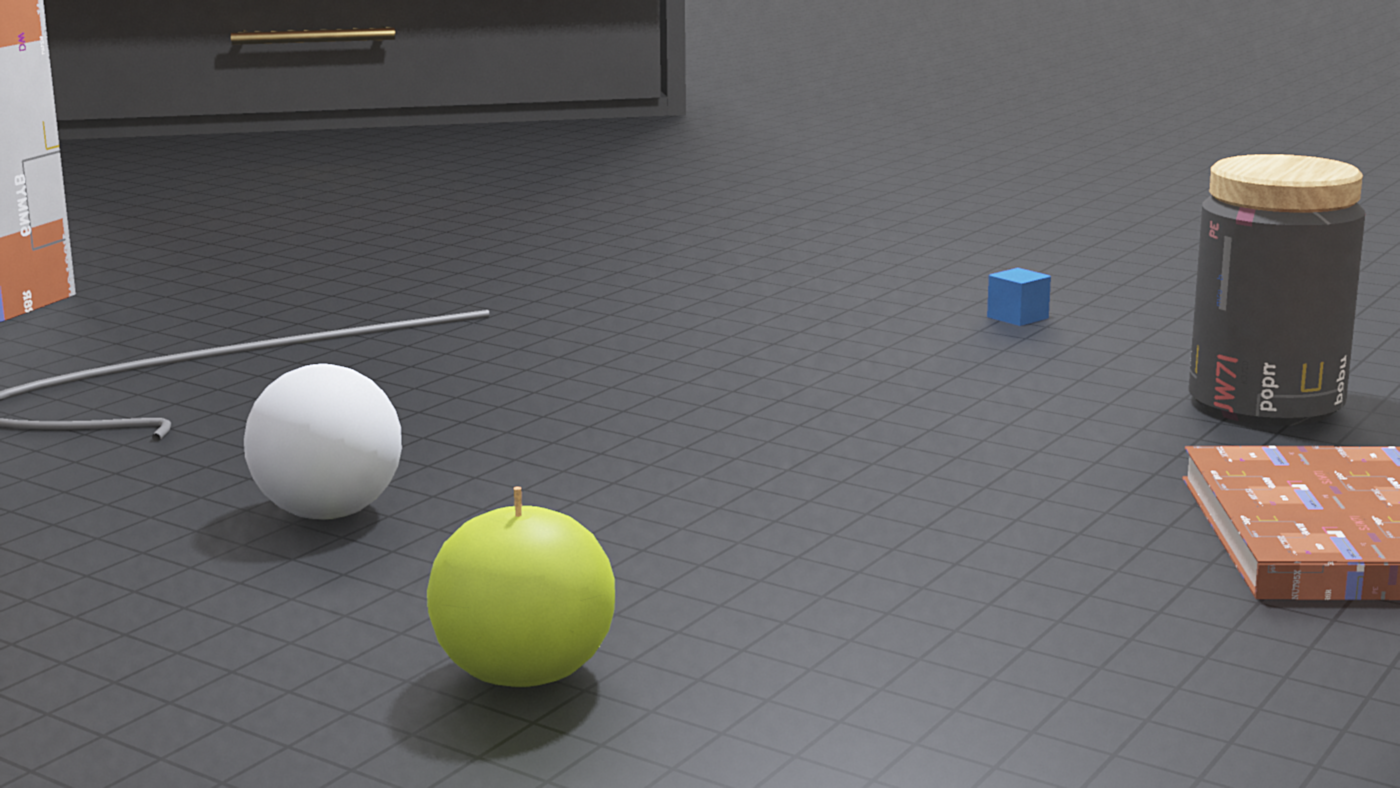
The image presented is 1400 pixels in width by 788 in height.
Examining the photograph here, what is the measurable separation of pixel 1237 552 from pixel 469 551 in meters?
0.323

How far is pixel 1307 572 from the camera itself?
28.95 inches

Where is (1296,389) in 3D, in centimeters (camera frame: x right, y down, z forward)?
(29.0, -0.2, 92.5)

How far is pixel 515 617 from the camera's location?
64.0 centimetres

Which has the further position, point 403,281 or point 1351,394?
point 403,281

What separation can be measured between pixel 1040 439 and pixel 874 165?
692mm

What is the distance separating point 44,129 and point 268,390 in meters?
0.434

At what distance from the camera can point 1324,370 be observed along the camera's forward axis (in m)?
0.926

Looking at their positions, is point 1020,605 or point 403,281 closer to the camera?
point 1020,605

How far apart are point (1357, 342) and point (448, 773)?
2.175 feet

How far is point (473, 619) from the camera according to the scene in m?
0.643

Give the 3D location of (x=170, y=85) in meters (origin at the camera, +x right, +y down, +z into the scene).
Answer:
(-0.477, -0.278, 1.716)

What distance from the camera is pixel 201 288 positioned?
120.9 cm

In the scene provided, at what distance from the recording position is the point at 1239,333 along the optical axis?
92.6cm

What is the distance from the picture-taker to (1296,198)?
90.0 centimetres

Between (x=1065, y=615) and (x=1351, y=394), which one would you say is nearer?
(x=1065, y=615)

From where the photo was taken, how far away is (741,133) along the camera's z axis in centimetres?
172.8
